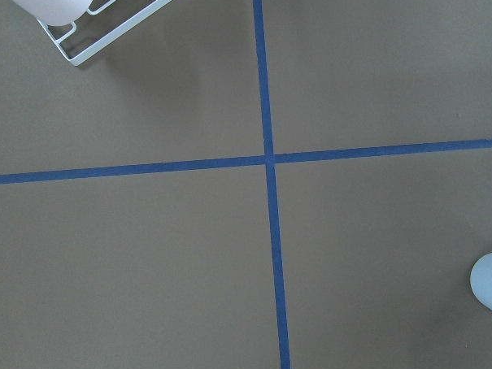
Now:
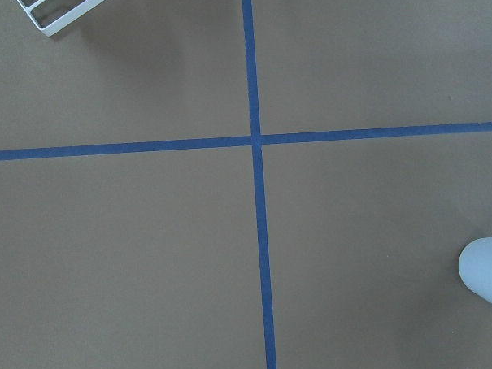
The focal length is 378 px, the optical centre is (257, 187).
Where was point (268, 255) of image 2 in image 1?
[282, 270]
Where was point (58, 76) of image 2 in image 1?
[85, 103]
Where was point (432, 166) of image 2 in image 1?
[441, 182]
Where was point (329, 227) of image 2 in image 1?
[341, 242]
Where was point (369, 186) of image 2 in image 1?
[380, 202]
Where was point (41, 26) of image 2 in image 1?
[69, 57]
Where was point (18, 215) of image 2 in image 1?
[47, 233]
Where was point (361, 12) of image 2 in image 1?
[369, 35]
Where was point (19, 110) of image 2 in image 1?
[48, 135]
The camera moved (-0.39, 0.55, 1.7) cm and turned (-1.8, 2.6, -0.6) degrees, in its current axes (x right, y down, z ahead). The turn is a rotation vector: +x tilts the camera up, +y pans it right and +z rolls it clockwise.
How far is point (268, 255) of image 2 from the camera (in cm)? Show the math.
In image 1: (282, 270)
Lens distortion: small
Corrected for the turn = (282, 270) rotated by (1.8, -2.6, 0.6) degrees = (264, 258)
Shift in x = 264 − 268 = -4 px, too small to triangulate
Estimated depth ≈ 38.1 cm
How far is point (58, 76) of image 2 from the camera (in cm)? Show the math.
In image 1: (85, 103)
Lens distortion: small
Corrected for the turn = (85, 103) rotated by (1.8, -2.6, 0.6) degrees = (63, 86)
Shift in y = 86 − 76 = 10 px
Pixels from centre = 86 − 187 = -101 px
Depth = (focal length × move down − pixels from centre × move ahead) / shift = (378 × 0.55 − (-101) × 1.7) / 10 = (207.9 − (-171.7)) / 10 = 379.6 / 10 = 38.0 cm
